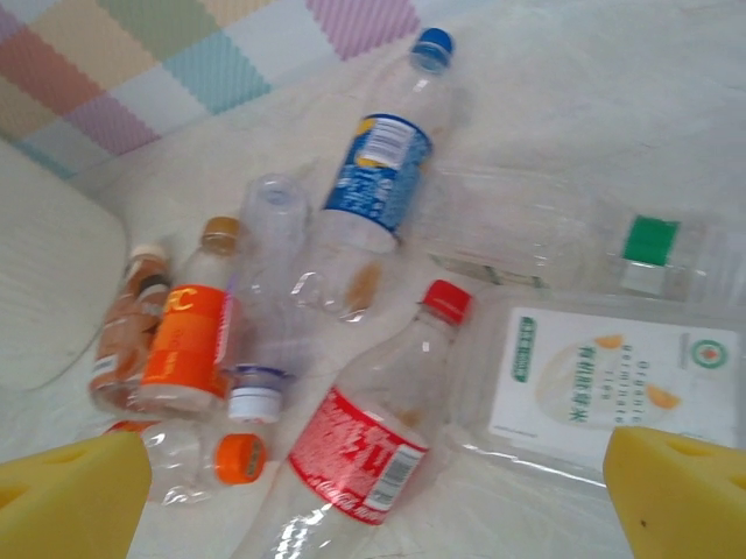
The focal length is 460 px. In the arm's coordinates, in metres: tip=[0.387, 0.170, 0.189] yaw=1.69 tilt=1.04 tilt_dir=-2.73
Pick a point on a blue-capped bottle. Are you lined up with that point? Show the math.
Blue-capped bottle: pixel (405, 121)
Where the gripper would land, going straight down: (528, 502)
Error right in the image ≈ -0.031 m
Error up in the image ≈ 0.225 m
Image right, in the arm's axes = (cos(yaw), sin(yaw)) = (cos(1.69), sin(1.69)) = (-0.119, 0.993)
Image up, in the arm's axes = (-sin(yaw), cos(yaw)) = (-0.993, -0.119)
Move = error right · image right + error up · image up = -0.031 · (-0.119, 0.993) + 0.225 · (-0.993, -0.119) = (-0.220, -0.058) m
Goal = tip + move = (0.387, 0.170) + (-0.220, -0.058) = (0.167, 0.112) m
Length of the move = √((-0.220)² + (-0.058)²) = 0.228 m
Lined up (within 0.02 m)? 0.228 ≥ 0.02, so no
